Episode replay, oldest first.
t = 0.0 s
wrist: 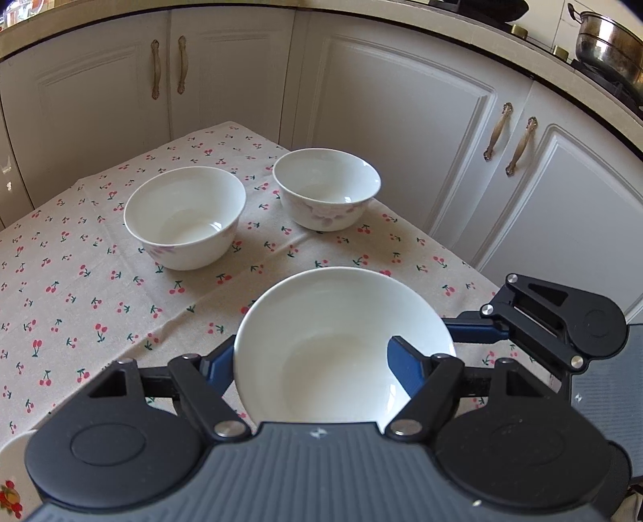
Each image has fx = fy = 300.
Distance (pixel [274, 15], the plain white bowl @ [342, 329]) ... 82 cm
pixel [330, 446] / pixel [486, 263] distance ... 74 cm
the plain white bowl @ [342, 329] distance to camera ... 17 cm
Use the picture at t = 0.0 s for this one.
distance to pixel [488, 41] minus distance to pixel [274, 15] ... -21 cm
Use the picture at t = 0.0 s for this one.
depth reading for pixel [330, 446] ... 5 cm
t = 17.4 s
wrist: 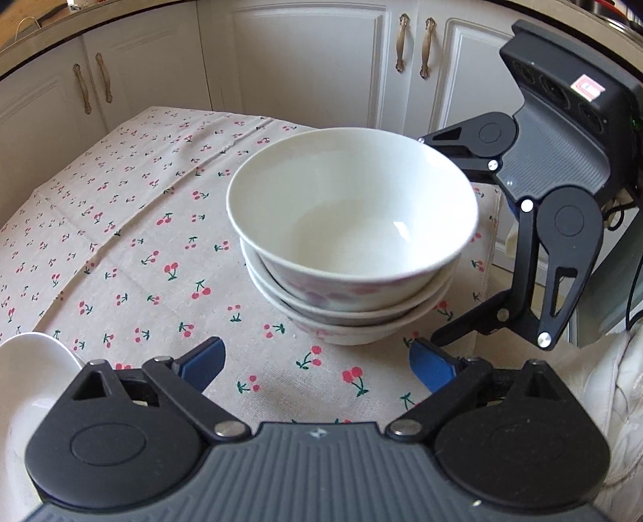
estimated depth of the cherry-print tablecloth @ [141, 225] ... 24 cm
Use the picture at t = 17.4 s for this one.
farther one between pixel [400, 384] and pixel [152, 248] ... pixel [152, 248]
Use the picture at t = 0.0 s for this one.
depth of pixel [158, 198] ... 25 cm
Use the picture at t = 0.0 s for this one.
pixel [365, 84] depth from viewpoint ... 64 cm
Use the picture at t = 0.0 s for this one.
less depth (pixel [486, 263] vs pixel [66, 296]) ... pixel [66, 296]
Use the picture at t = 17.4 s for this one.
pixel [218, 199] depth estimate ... 26 cm
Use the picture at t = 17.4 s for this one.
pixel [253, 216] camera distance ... 15 cm
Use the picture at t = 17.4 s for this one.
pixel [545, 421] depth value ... 5 cm
